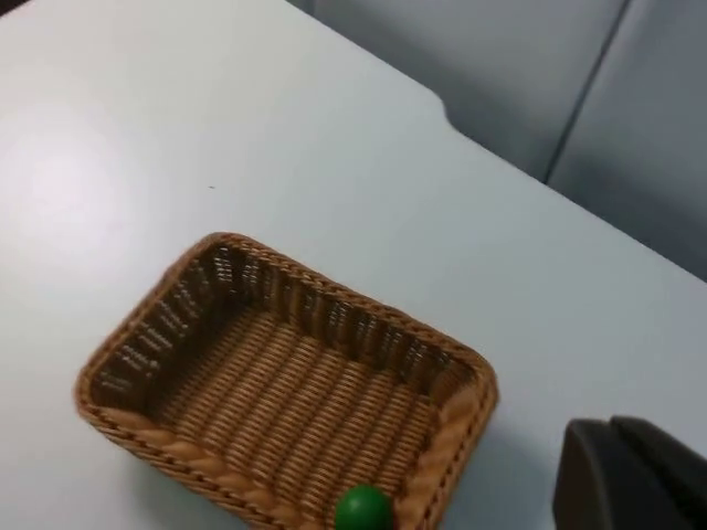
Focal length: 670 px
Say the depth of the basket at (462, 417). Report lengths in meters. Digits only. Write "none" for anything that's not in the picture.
0.519
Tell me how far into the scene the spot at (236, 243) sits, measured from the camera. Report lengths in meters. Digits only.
0.587
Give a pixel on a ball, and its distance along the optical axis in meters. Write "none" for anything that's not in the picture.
(362, 510), 0.506 m
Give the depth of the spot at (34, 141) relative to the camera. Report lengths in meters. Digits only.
0.736
